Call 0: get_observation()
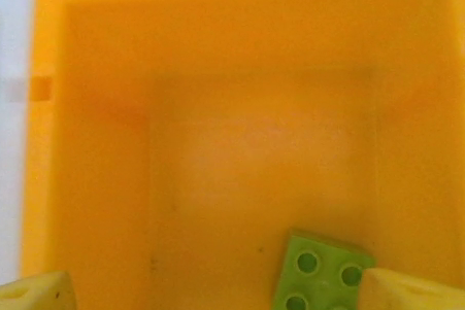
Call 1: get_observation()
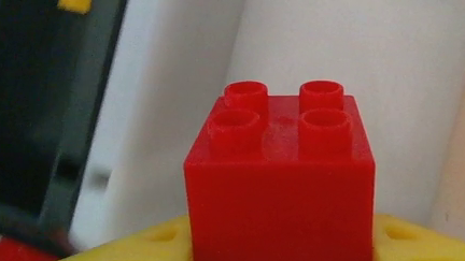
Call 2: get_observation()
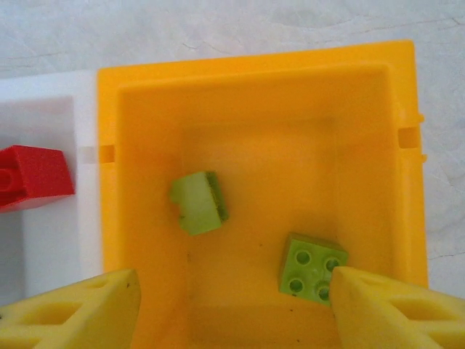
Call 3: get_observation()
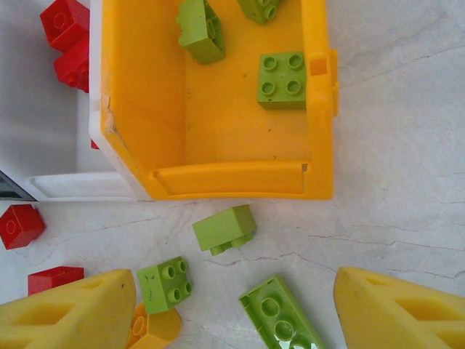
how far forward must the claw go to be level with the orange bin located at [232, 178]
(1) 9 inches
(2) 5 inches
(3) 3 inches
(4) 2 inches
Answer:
3
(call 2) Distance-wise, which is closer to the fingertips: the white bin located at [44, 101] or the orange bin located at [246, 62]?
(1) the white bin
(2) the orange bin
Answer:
2
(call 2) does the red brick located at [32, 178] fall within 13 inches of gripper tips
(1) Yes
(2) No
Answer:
1
